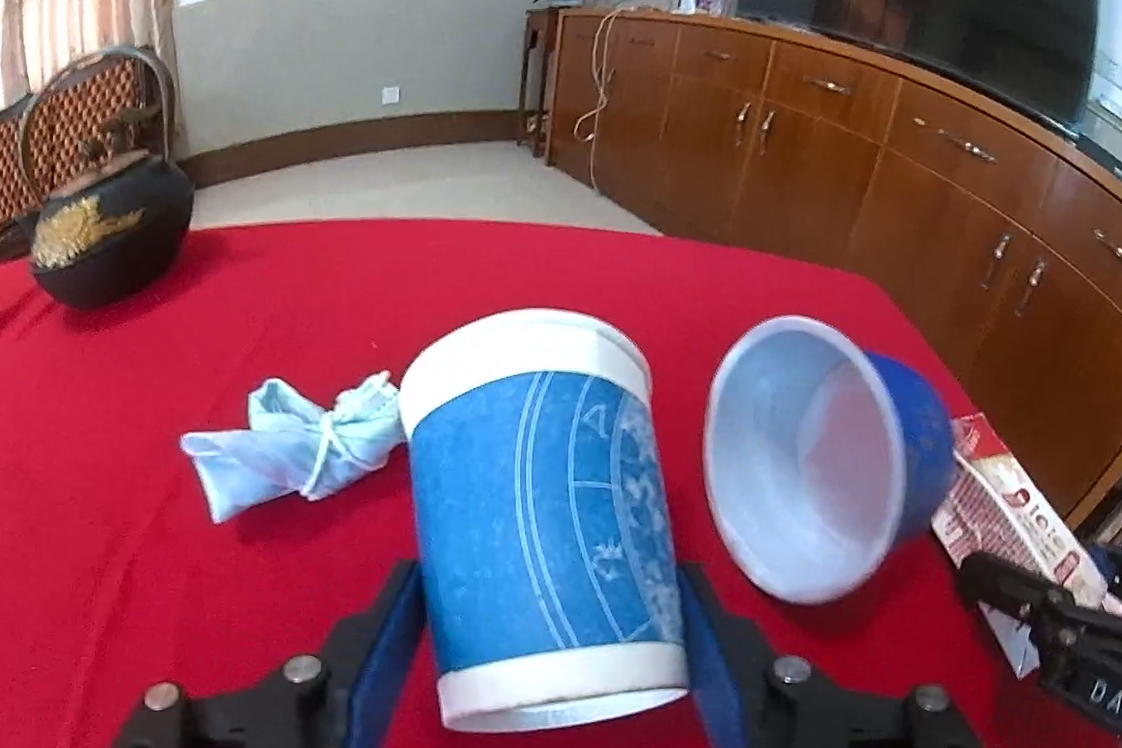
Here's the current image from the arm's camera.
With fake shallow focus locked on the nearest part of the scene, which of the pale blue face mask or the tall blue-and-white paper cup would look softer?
the pale blue face mask
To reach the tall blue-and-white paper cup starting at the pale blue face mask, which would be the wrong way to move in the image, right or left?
left
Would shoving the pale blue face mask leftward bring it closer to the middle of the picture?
no
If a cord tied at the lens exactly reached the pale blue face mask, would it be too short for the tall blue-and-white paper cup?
no
